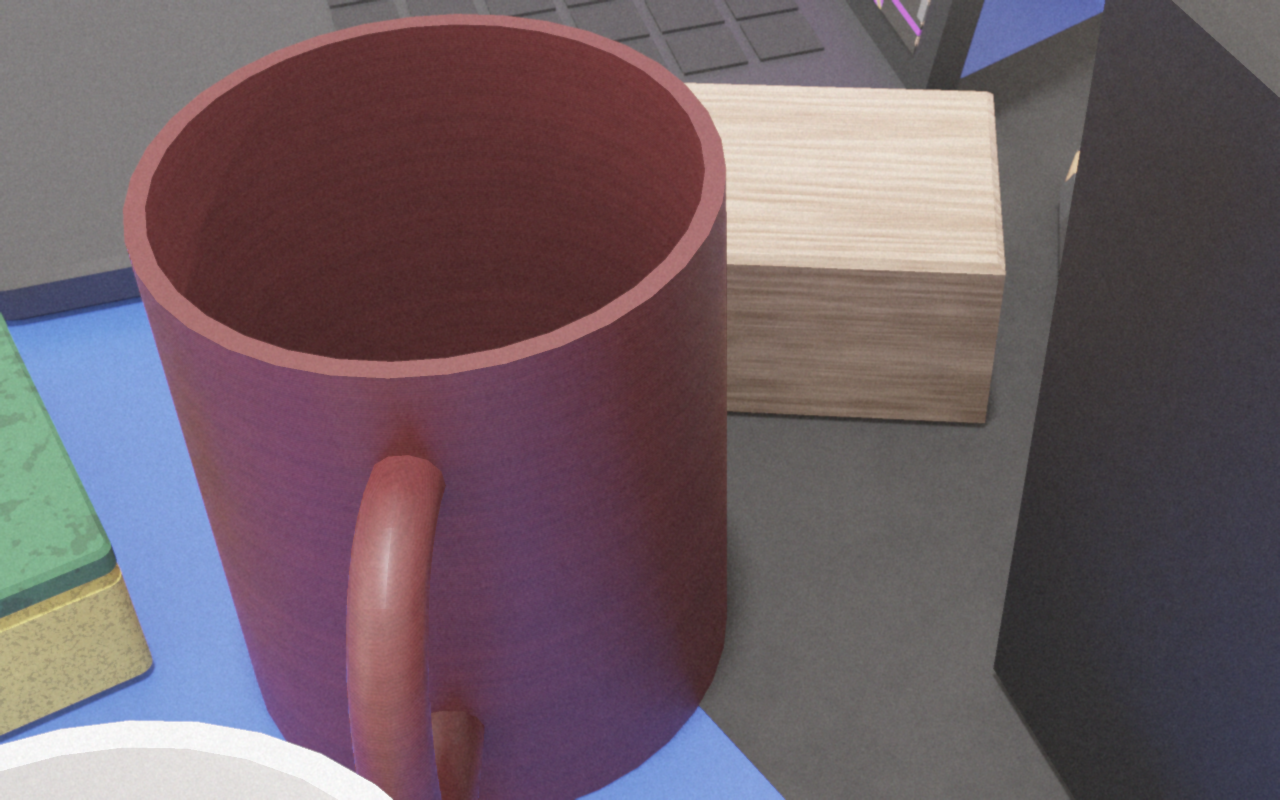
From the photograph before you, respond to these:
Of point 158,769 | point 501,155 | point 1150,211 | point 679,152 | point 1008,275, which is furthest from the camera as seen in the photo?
point 1008,275

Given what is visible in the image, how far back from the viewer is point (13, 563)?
0.933 ft

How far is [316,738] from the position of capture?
0.932 ft

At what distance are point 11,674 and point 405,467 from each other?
106 millimetres

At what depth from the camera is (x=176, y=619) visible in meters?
0.318

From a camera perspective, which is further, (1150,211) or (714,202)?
(714,202)

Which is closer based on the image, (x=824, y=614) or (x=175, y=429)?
(x=824, y=614)

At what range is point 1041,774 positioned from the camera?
28.7 centimetres

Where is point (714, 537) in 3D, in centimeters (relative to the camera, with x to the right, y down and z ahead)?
(1.2, 2.2, 28.0)

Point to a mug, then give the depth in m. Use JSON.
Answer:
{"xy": [511, 448], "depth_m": 0.229}

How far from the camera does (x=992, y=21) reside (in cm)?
45.2

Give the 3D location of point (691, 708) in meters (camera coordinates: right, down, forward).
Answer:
(0.009, 0.052, 0.297)

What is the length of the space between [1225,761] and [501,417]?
4.12 inches

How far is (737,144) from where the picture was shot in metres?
0.347

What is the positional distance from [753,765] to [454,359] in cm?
10.5

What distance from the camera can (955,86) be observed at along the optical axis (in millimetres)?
402

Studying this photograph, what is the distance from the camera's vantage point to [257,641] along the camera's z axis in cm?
27.8

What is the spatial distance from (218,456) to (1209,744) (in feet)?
0.457
